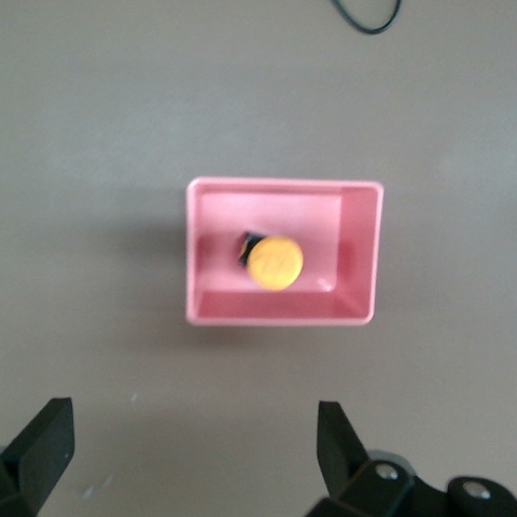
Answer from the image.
**Is the width of the yellow button shorter than 2 centimetres? Write 1 for yes and 0 for no.**
0

**Tell me the move, in the camera's own directions (left/right, up/down, forward/back), that brings the yellow button @ column 275, row 259 to where the pink bin @ column 333, row 218 is. A rough figure will do.**
6 centimetres to the right, 4 centimetres up, 8 centimetres forward

